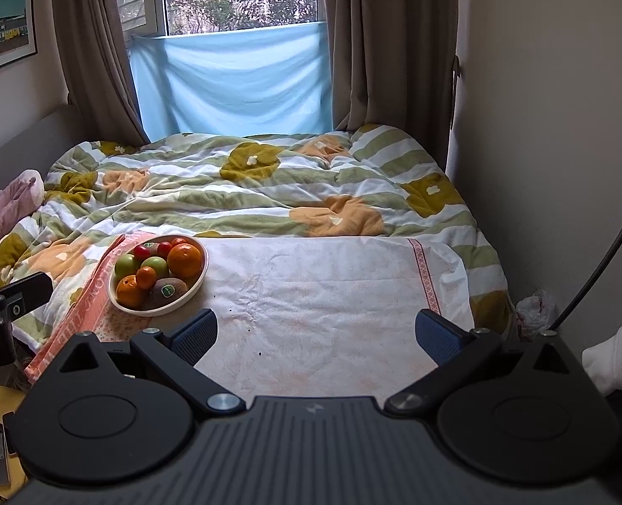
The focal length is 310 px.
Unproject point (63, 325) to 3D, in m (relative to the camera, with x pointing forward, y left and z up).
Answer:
(0.386, 0.414, -0.128)

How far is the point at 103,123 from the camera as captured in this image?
1407mm

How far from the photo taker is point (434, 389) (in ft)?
0.204

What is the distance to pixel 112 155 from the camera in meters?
1.349

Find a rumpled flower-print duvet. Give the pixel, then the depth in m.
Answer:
(247, 182), 1.100 m

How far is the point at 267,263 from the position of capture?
0.553 m

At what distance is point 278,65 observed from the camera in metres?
1.423

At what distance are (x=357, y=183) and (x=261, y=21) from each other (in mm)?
1081

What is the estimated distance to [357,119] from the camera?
135.0cm

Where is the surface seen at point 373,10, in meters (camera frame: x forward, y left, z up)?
(0.997, -0.266, 1.017)

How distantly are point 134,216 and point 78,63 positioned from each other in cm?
113.6

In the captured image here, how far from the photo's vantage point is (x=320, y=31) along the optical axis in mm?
1290

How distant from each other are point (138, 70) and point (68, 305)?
140.4 cm

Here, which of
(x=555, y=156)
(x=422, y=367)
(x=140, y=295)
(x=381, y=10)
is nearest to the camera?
(x=422, y=367)

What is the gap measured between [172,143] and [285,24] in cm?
86.5

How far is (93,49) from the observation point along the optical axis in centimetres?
108.0

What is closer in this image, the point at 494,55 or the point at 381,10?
the point at 494,55
